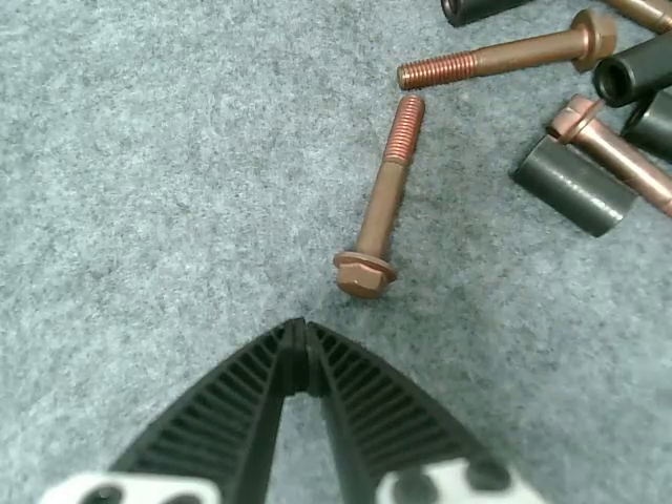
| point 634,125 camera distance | 0.155 m |
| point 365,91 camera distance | 0.178 m |
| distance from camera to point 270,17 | 0.189 m |
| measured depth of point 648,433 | 0.143 m |
